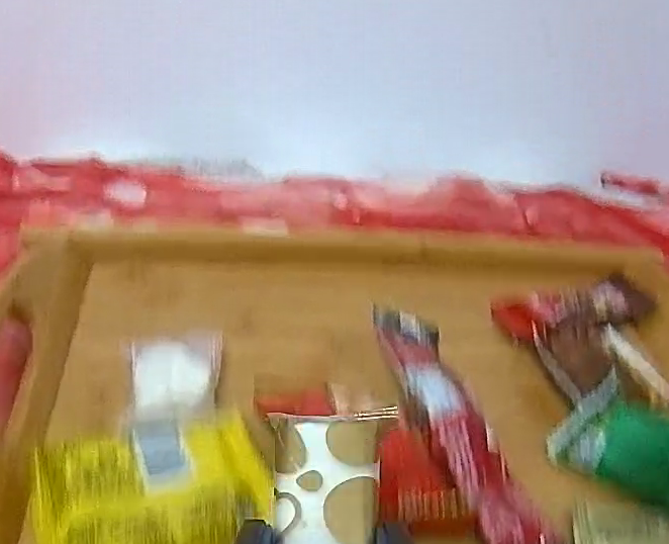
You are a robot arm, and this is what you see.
### Can you tell how far the yellow packet at x=132, y=517 is from the camera? (in cm)
approx. 23.3 cm

### distance from camera to the white packet at x=175, y=371? (in cm)
approx. 30.2 cm

### what is distance of pixel x=308, y=153 to the camera
(in cm)
approx. 63.8 cm

### How far away does the green packet at x=633, y=453 sit from the point where this was shot? (in cm)
approx. 28.6 cm

### distance camera pixel x=579, y=389
(in cm)
approx. 32.0 cm

### Give me the range from the camera to pixel x=76, y=234. (in cm)
approx. 39.2 cm

